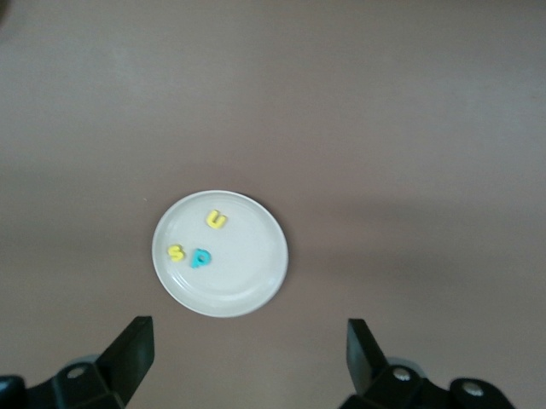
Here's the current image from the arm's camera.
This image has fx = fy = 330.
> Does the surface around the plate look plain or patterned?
Plain, with soft shadows
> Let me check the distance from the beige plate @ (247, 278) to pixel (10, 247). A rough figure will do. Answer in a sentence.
My estimate is 0.37 m.
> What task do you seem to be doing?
Possibly picking or placing toy letters on a plate
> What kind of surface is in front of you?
A plain greyish-brown surface
